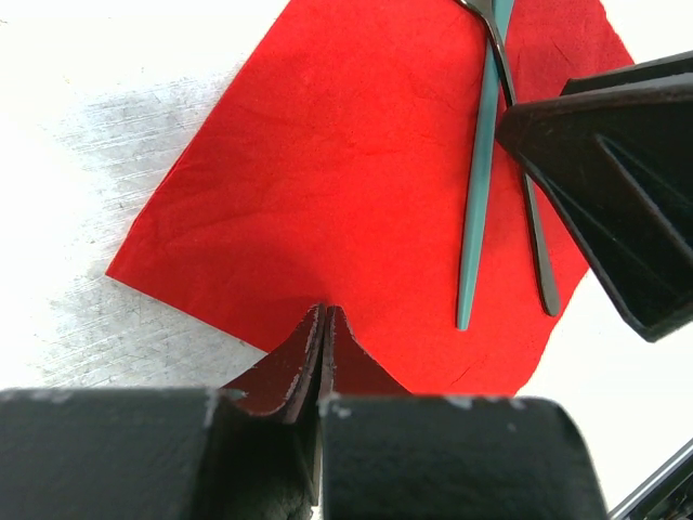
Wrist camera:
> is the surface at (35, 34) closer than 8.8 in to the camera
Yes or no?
yes
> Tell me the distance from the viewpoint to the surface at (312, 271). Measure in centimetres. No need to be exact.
15 cm
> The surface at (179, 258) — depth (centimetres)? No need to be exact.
13 cm
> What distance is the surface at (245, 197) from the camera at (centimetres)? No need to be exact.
13 cm
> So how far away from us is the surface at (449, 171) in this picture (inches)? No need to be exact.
7 in
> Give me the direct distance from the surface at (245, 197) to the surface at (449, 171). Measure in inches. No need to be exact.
3 in
